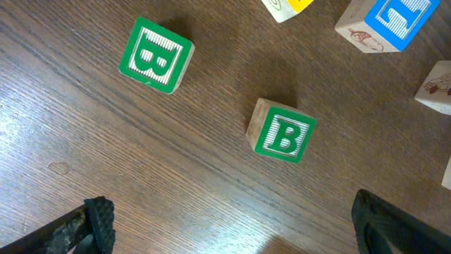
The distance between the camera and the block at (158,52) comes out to 5 inches.
